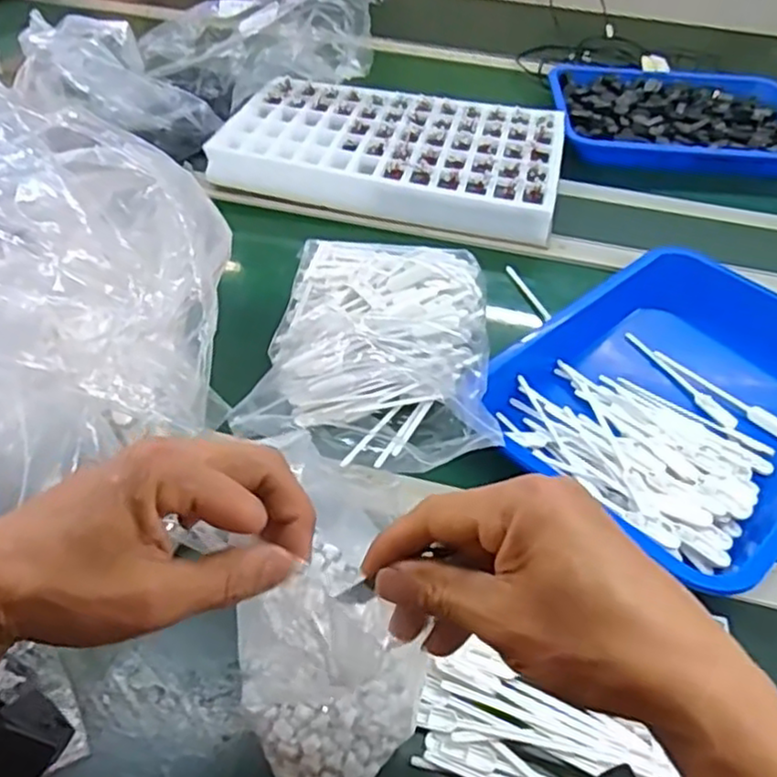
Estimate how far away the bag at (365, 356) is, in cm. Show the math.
Opposite edges: (228, 426), (499, 426)
Real size ≈ 24.8 cm
Size in the image = 499 - 228 = 271 px
Focal length ≈ 700 px
Distance from the camera = focal length × real size / size in the image = 700 × 24.8 / 271 = 64.1 cm
